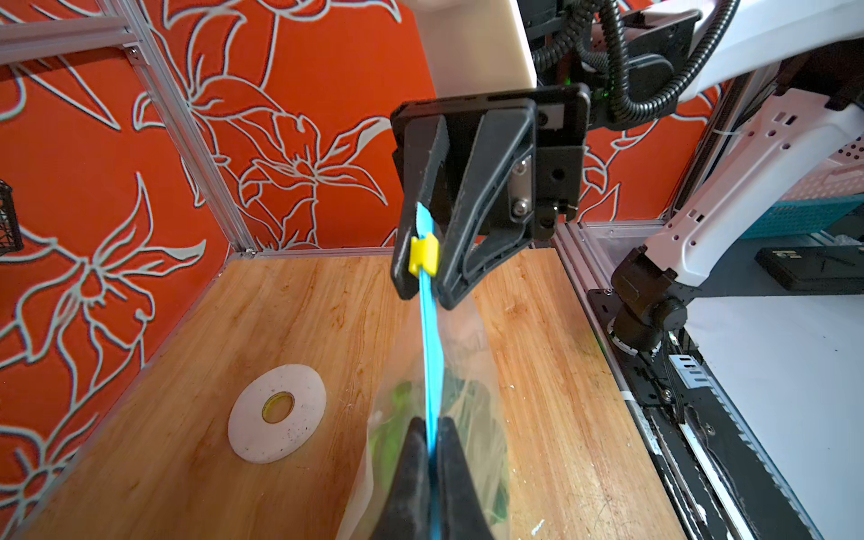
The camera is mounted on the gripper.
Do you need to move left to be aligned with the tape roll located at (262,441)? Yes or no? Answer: yes
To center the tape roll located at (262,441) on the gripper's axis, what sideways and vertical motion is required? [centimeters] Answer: 22.0 cm to the left / 27.4 cm down
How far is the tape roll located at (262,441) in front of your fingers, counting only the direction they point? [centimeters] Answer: 18.1 cm
